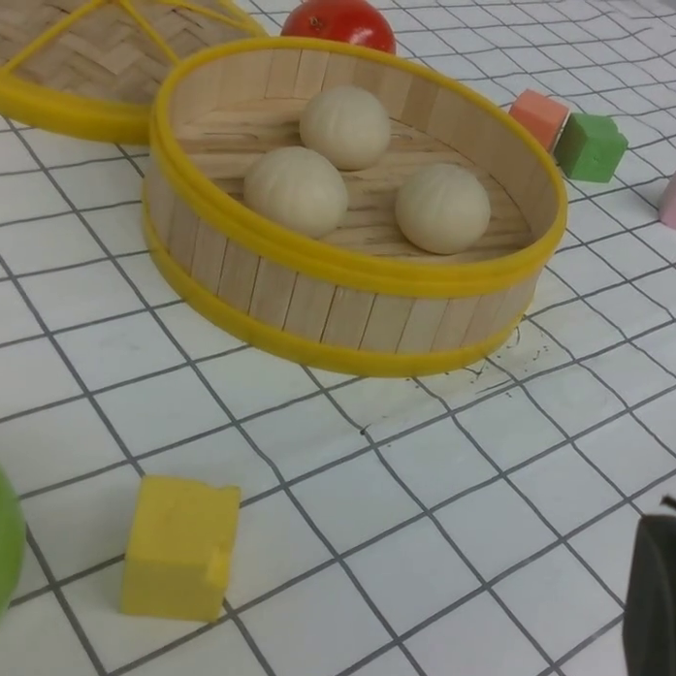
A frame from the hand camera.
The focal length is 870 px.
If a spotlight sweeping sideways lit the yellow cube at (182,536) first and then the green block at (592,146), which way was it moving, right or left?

right

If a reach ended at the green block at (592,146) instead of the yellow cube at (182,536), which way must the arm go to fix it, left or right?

left

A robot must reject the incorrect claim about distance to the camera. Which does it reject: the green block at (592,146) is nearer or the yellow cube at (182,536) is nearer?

the green block is nearer

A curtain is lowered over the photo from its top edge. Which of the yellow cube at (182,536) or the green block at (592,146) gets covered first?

the green block

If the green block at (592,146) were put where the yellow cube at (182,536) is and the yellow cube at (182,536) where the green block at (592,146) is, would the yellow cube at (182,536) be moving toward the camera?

no

